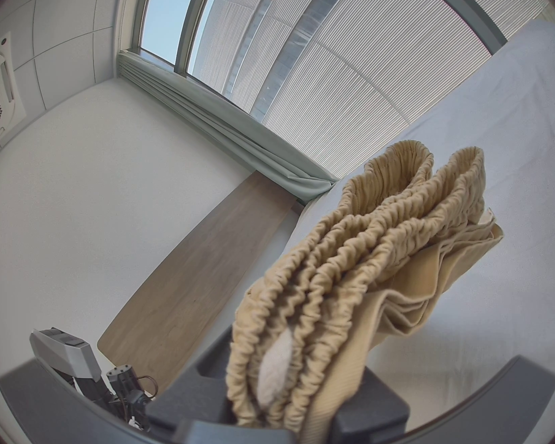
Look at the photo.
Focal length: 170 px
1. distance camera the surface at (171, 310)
70.1cm
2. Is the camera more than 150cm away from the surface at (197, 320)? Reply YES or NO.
NO
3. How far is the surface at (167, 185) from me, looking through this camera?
99.1cm
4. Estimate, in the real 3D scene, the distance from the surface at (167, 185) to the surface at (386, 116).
137.4cm
